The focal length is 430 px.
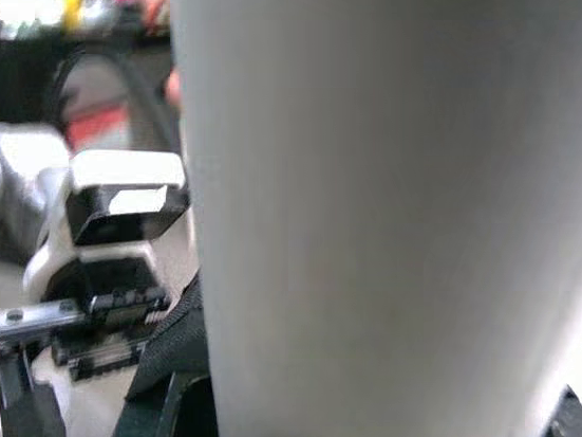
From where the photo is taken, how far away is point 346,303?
4.7 centimetres

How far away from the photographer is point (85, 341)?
0.194m

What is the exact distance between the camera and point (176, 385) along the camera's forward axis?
2.54 inches

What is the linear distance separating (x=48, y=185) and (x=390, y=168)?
0.264m

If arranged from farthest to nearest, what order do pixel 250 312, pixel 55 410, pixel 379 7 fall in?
pixel 55 410 > pixel 250 312 > pixel 379 7

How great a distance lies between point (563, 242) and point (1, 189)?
1.000 ft

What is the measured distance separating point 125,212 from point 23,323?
0.061m

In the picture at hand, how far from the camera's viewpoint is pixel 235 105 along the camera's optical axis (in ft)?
0.142

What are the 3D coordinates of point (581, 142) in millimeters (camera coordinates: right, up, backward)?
(27, 7, -39)

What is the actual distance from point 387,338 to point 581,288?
0.076 feet

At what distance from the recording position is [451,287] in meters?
0.045

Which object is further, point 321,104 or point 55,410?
point 55,410

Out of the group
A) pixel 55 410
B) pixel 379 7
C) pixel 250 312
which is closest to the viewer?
pixel 379 7

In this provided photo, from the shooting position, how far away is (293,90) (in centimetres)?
3.9

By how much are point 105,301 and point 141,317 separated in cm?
2.2

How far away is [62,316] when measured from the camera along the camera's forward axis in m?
0.181

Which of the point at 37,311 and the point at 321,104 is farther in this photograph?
the point at 37,311

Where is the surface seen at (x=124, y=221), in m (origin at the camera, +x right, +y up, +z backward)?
(-0.069, -0.001, -0.174)

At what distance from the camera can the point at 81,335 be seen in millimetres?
192

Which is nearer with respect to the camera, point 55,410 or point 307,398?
point 307,398

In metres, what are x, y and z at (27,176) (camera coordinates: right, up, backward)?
(-0.162, 0.026, -0.258)

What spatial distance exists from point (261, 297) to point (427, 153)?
0.026 m

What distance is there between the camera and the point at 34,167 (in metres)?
0.261
